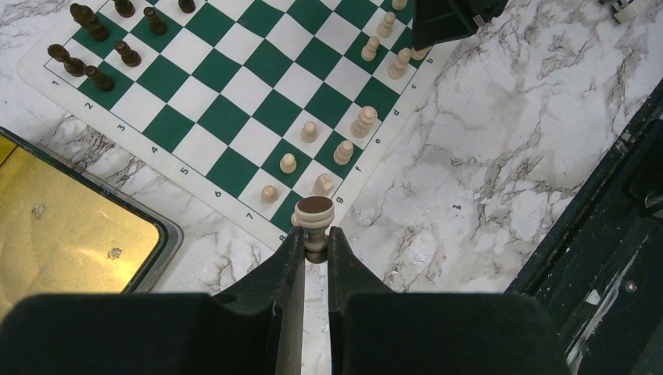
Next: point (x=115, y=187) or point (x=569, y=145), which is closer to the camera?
point (x=115, y=187)

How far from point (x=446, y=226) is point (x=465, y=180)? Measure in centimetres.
5.5

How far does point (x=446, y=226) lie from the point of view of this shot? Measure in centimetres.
34.4

